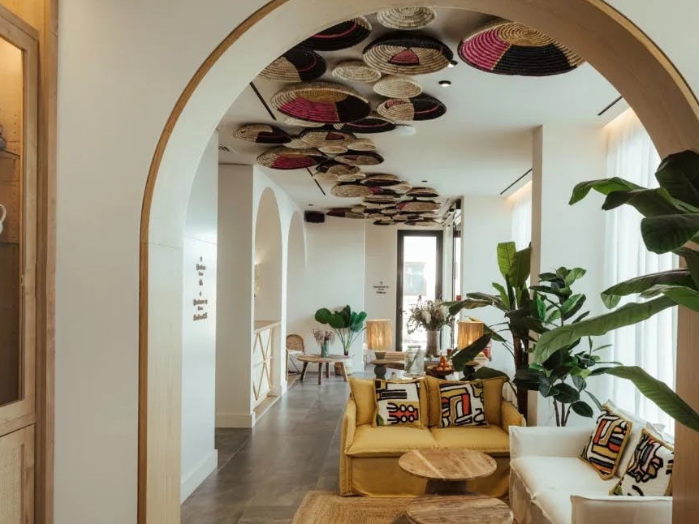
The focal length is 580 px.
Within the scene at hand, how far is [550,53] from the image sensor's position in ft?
10.1

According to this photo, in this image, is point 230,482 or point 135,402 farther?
point 230,482

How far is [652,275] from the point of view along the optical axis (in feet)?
5.31

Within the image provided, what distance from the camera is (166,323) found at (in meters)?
2.11

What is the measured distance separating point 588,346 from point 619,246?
827 millimetres

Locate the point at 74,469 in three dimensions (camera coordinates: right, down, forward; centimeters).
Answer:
(-91, 69, 198)

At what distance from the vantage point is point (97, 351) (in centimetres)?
198

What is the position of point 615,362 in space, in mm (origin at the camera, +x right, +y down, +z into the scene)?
(1870, 710, 3890)

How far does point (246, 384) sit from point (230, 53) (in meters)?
5.14

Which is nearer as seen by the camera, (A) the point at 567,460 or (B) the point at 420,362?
(A) the point at 567,460

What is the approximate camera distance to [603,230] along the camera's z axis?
4.53m

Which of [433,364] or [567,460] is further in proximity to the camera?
[433,364]

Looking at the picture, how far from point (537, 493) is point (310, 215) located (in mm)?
8837

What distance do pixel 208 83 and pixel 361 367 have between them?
1006 centimetres

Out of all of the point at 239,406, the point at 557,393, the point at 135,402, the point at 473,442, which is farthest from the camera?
the point at 239,406

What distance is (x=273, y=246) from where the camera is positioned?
28.2 ft

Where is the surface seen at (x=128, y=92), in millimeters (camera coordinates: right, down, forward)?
(-726, -562, 2004)

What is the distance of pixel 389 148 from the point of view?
19.2 ft

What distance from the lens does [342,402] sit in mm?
8263

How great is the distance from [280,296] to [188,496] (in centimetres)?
430

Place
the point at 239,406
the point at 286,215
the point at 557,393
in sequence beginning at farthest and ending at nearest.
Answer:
the point at 286,215 → the point at 239,406 → the point at 557,393

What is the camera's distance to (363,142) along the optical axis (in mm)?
5043

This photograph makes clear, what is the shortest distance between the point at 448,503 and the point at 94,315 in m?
2.26
